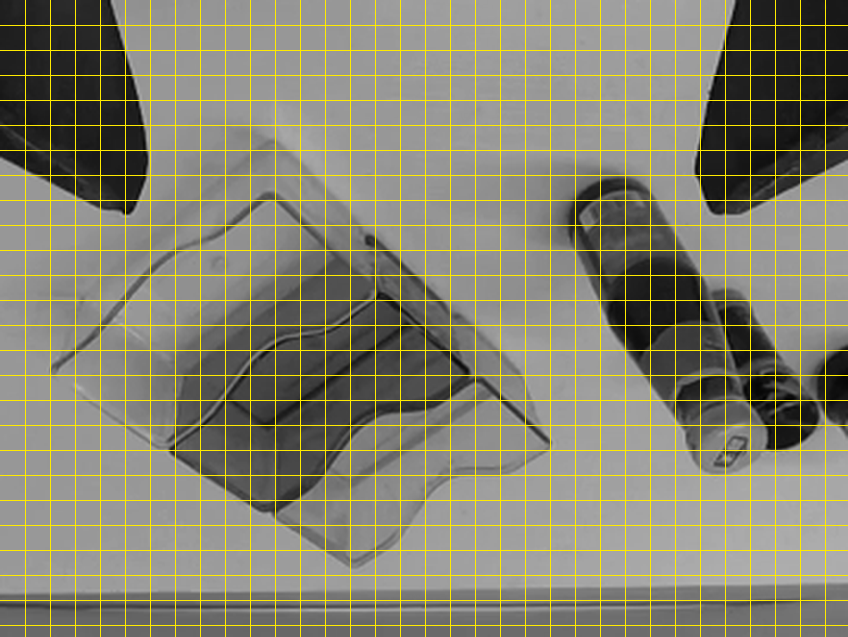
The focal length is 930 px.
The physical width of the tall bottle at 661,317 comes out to five centimetres.
